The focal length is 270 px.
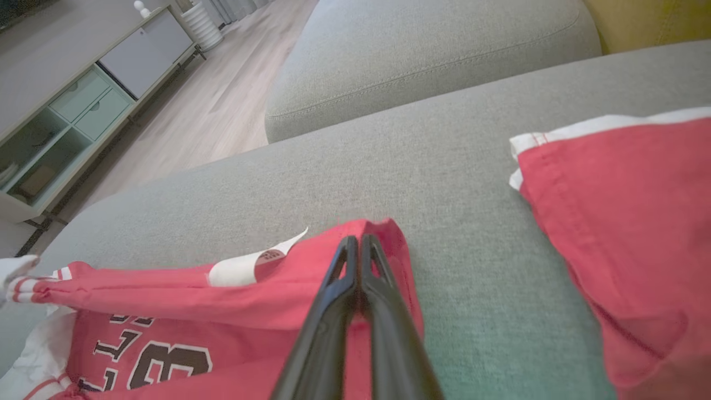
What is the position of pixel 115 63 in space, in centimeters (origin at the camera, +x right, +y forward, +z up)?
(-165.0, 179.7, 109.0)

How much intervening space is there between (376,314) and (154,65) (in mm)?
2808

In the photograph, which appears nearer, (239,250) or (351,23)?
(239,250)

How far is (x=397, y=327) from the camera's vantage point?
65 millimetres

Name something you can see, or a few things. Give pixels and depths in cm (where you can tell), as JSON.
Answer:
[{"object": "low cabinet", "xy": [84, 100], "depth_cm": 162.5}, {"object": "garment", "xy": [167, 300]}]

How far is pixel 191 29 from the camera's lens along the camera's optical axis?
247.5cm

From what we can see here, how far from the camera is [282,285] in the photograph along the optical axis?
142mm

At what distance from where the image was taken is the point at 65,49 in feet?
5.81

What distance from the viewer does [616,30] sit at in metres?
0.34

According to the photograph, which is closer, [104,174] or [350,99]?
[350,99]

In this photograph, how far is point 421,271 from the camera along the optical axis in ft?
0.55

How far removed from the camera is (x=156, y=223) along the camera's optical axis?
0.33m

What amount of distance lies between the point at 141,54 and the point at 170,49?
0.29 meters

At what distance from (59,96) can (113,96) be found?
1.011ft

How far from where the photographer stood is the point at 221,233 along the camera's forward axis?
0.26 metres

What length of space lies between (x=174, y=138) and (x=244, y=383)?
188.2cm

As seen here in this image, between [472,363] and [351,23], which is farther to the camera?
[351,23]

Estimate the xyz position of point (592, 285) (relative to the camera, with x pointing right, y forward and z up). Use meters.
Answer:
(0.094, 0.106, -0.025)
